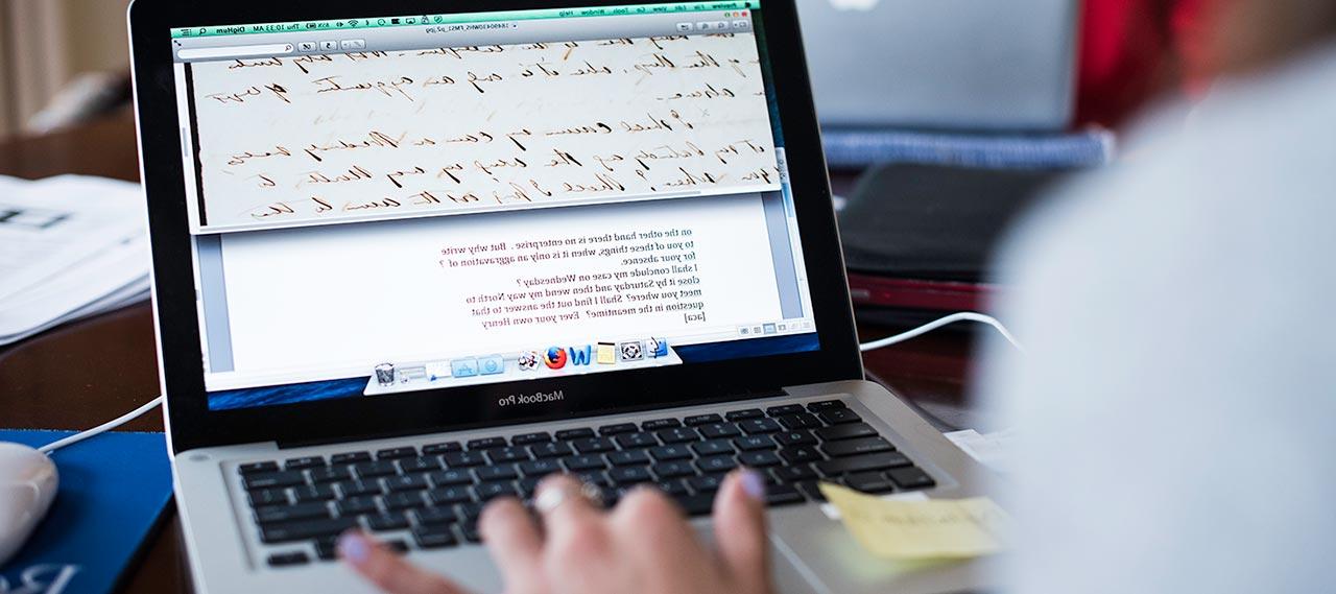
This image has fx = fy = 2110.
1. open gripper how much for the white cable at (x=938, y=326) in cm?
0.4
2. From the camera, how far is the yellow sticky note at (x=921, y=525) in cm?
84.8
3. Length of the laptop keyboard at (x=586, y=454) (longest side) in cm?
27.5
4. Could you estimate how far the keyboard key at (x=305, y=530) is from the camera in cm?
83.6
